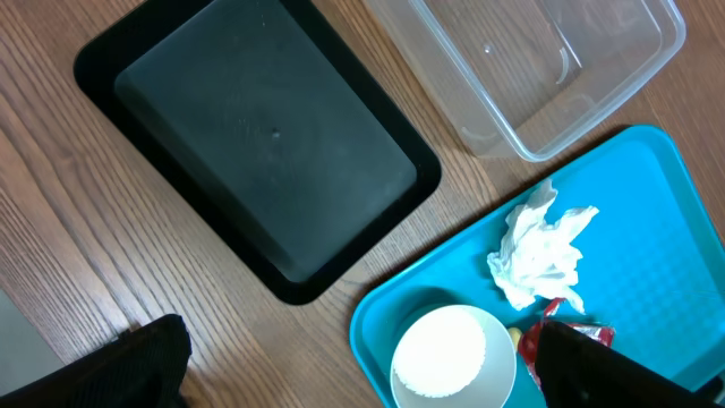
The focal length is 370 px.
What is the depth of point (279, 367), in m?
0.352
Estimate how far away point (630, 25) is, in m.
0.323
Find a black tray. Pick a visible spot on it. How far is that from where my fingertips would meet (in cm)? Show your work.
Where the fingertips would meet: at (360, 335), depth ≈ 9.5 cm
Black tray: at (230, 84), depth ≈ 33.6 cm
Ahead = object depth − fingertip depth = 33.6 − 9.5 = 24.1 cm
Right of the fingertips ≈ -12.2 cm
Down from the fingertips ≈ -14.5 cm
Total distance = √(ahead² + right² + down²) = √(24.1² + (-12.2)² + (-14.5)²) = 30.7 cm
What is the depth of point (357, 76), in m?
0.353
